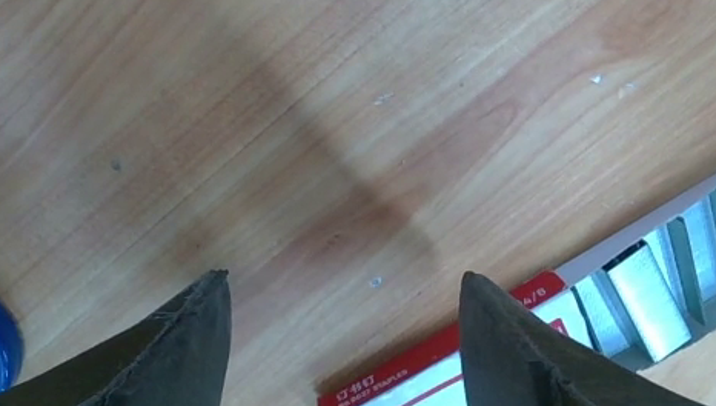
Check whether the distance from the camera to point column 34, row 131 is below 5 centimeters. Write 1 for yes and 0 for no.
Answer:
0
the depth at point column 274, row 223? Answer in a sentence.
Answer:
I'd estimate 14.9 centimeters.
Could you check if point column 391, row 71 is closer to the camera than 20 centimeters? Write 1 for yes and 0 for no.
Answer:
1
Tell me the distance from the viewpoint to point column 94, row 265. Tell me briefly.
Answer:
14.4 centimeters.
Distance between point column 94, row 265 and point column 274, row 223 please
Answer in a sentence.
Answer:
The distance is about 4.0 centimeters.
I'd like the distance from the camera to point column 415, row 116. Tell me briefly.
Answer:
14.6 centimeters or so.
